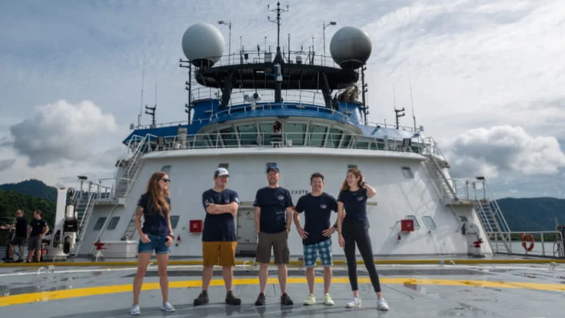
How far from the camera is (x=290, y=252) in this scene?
14.5 meters

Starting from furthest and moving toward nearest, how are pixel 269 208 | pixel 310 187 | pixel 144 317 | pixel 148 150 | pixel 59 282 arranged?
pixel 148 150, pixel 310 187, pixel 59 282, pixel 269 208, pixel 144 317

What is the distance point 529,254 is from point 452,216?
379cm

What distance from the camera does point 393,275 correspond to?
965 centimetres

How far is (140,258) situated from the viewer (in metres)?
5.36

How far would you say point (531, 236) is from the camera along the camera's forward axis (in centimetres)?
1619

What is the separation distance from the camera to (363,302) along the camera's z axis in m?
5.97

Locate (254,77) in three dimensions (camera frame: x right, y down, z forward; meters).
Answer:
(-1.77, -5.23, 25.30)

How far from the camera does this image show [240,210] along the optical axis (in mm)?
16141

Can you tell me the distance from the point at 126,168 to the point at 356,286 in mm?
16585

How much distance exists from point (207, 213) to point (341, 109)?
107ft

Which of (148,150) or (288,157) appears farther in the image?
(148,150)

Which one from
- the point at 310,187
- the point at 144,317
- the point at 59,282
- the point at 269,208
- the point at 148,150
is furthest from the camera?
the point at 148,150

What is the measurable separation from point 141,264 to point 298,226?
2.36 metres

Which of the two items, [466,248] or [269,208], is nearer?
[269,208]

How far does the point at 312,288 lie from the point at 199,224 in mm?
9844

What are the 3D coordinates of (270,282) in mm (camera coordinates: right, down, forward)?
(-255, 2589, 8266)

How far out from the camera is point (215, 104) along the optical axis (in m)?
36.6

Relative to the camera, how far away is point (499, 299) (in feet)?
20.3

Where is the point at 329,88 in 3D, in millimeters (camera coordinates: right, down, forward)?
(3193, -4728, 26469)

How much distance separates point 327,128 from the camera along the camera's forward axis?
64.5 ft

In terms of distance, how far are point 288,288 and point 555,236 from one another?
14.0 meters

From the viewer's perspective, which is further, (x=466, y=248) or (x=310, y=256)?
(x=466, y=248)
